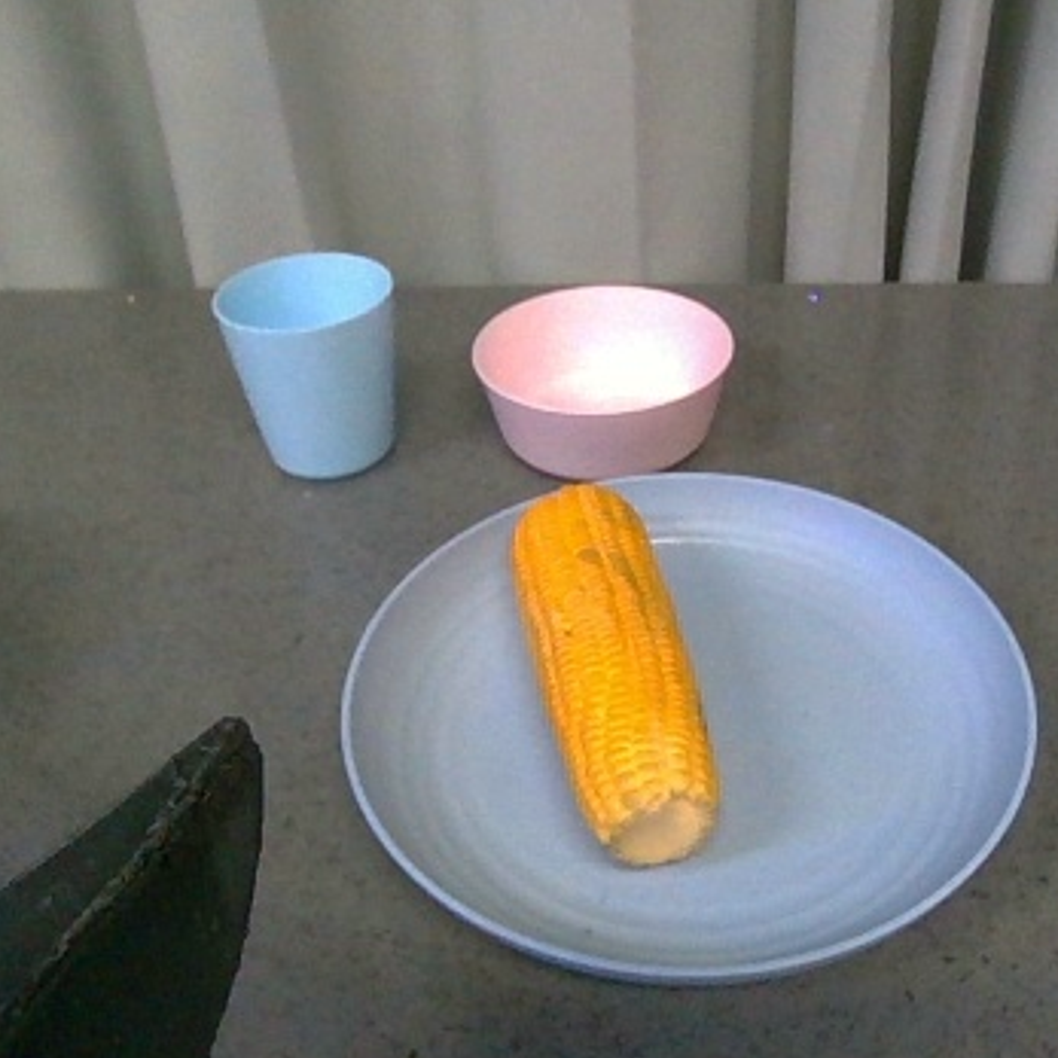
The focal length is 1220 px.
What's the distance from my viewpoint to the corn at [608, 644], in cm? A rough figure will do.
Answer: 38 centimeters or so.
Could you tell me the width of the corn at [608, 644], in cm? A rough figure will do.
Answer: Looks like 5 centimeters.
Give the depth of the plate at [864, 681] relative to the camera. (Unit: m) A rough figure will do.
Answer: It's about 0.42 meters away.
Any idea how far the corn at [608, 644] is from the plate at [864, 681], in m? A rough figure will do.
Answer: About 0.10 meters, straight-line.
